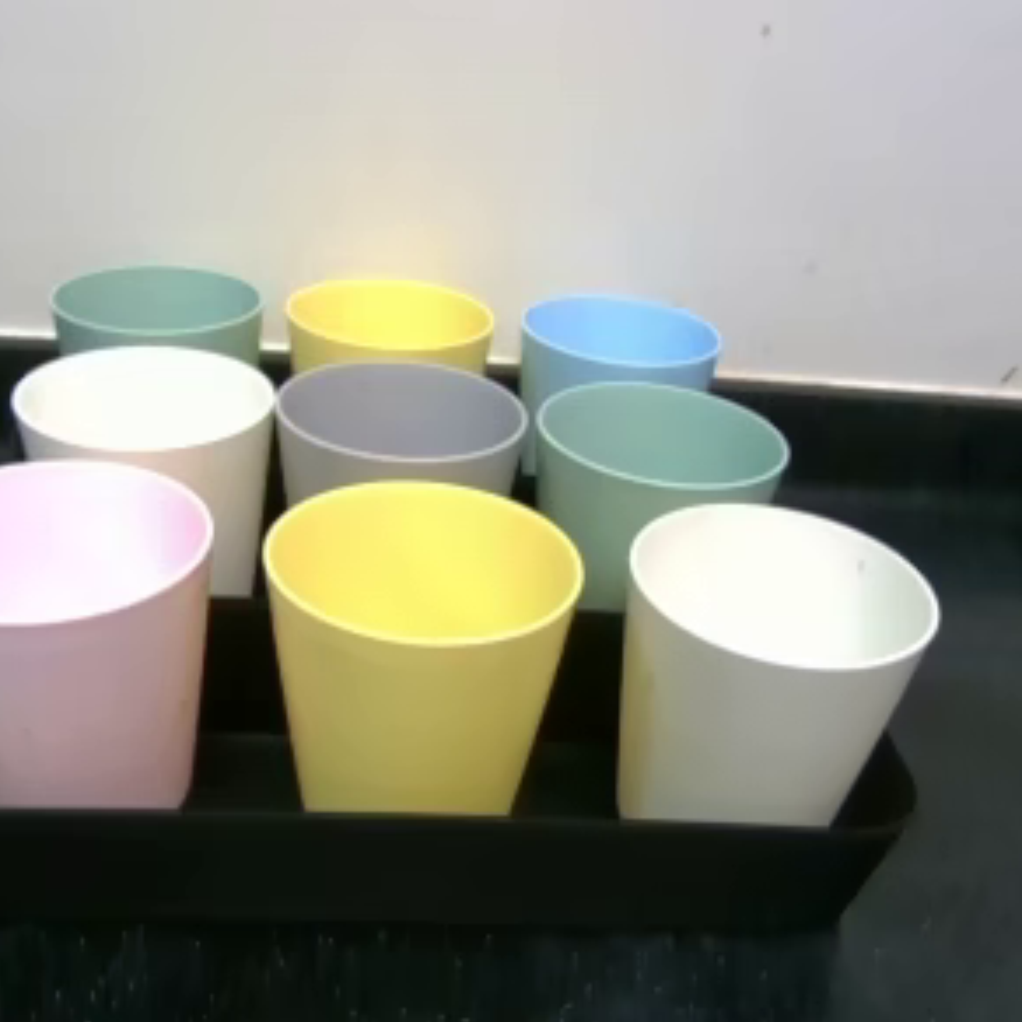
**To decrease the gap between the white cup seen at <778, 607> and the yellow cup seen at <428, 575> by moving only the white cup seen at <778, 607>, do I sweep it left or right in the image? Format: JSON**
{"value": "left"}

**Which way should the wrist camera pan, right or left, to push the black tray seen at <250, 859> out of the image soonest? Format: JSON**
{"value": "right"}

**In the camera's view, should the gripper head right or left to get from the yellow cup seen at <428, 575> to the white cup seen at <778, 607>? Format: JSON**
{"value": "right"}

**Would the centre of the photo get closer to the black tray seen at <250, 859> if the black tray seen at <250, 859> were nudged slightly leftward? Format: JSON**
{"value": "no"}

